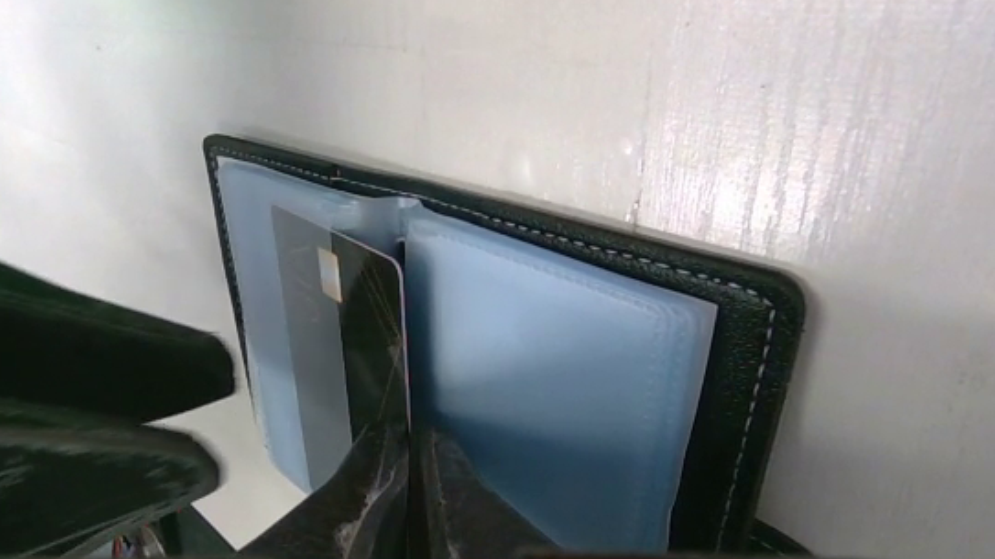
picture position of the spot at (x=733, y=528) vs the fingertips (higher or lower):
lower
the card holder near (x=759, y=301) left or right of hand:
right
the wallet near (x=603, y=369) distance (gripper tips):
4.8 centimetres
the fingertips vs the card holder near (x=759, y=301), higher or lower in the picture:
lower
